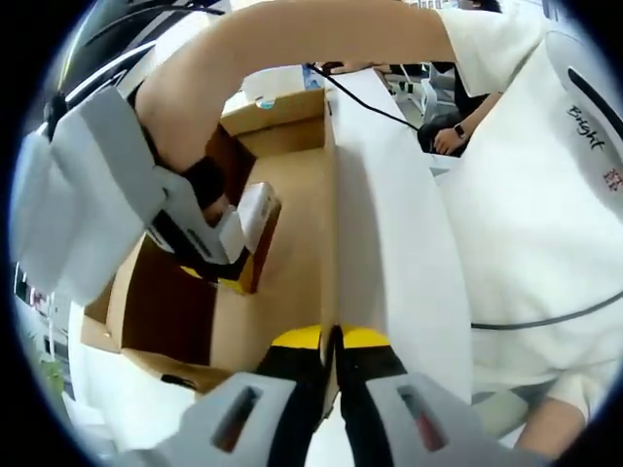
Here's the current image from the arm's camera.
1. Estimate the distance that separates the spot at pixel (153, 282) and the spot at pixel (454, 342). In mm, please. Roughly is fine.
272
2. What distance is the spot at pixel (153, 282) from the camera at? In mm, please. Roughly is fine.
135
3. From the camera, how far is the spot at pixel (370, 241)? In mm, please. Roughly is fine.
199
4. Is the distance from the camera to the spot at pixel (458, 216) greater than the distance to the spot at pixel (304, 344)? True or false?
True.
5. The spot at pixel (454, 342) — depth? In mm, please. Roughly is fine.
134
